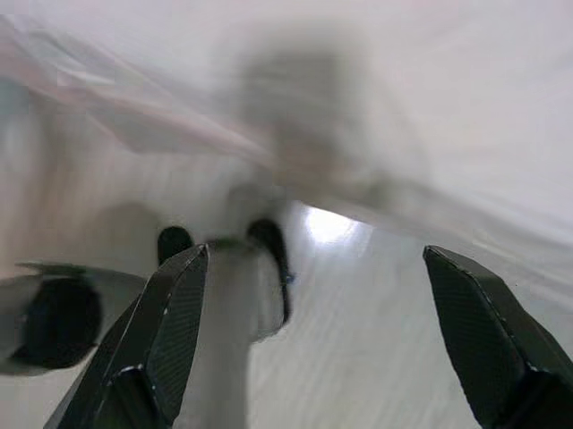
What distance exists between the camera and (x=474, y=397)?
8.3 centimetres

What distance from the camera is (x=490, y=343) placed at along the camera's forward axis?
0.252 feet

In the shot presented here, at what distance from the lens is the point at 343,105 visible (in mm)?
186

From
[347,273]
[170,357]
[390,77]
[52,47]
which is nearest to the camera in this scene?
[170,357]

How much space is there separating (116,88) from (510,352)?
271 mm

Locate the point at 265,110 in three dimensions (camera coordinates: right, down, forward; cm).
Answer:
(-1.2, -5.6, 20.5)

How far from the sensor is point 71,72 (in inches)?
10.29

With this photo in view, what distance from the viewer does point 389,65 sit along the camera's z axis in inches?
6.84

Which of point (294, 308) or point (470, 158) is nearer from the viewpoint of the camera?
point (470, 158)

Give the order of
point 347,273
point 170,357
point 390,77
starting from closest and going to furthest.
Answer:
1. point 170,357
2. point 390,77
3. point 347,273

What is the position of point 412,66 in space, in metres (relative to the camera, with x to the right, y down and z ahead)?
(0.060, -0.069, 0.174)

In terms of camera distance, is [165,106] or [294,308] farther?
[294,308]

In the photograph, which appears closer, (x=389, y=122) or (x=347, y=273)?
(x=389, y=122)

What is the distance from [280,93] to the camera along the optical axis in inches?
7.56

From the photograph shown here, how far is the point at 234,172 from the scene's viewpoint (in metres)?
0.613

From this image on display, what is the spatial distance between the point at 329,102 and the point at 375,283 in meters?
0.473

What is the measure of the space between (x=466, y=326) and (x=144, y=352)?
7.3 cm

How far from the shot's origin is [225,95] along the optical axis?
0.205 meters

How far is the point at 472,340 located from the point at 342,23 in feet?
0.491

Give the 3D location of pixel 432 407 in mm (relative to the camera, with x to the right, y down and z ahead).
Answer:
(248, 338, 612)

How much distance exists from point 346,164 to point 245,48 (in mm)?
88

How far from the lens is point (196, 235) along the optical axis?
621mm

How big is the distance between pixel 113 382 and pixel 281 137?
0.594 ft
